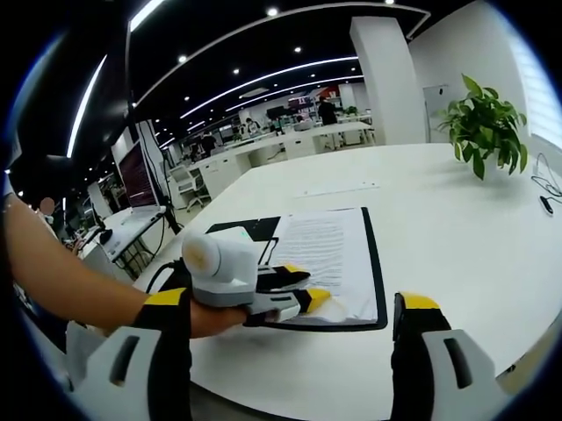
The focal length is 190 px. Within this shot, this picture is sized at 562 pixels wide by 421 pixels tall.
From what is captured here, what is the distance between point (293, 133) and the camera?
2.917m

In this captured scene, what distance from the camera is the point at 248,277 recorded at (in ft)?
0.547

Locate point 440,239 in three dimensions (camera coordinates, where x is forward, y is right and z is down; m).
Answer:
(0.272, 0.298, 0.049)

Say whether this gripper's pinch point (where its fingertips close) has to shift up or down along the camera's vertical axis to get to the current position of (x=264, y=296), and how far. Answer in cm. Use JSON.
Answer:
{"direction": "down", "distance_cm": 3.2}

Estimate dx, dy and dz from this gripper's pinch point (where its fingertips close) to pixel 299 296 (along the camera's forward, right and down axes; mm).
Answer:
(92, 9, 41)

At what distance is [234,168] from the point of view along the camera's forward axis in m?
2.598

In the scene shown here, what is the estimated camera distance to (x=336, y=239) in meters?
0.359

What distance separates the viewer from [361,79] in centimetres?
498.1

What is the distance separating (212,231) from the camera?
0.566m

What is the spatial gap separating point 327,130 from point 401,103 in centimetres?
123.8

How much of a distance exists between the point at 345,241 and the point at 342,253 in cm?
3.4

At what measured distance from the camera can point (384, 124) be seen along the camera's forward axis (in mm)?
2172

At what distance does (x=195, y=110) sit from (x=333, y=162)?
5.809 m

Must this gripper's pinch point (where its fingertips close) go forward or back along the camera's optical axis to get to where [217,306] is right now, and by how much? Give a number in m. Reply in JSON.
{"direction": "forward", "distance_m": 0.030}

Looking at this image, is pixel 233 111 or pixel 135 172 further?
pixel 233 111

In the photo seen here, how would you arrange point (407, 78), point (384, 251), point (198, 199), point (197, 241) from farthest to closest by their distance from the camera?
point (198, 199) → point (407, 78) → point (384, 251) → point (197, 241)

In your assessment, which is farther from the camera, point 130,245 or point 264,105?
point 264,105

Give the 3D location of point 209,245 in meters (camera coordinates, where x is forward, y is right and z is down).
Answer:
(0.141, -0.065, 0.025)

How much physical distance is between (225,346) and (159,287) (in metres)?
0.283

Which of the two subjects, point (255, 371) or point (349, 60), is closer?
point (255, 371)

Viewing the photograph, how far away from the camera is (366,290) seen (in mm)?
237

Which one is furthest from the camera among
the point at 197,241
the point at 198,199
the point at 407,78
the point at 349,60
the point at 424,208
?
the point at 349,60

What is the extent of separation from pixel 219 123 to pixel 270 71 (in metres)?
2.465

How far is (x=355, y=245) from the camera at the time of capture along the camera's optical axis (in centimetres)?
32.9

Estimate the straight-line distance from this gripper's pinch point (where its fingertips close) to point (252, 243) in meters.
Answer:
0.073

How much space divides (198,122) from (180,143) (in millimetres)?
937

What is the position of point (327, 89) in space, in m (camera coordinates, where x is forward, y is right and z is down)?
(5.339, 1.358, -4.392)
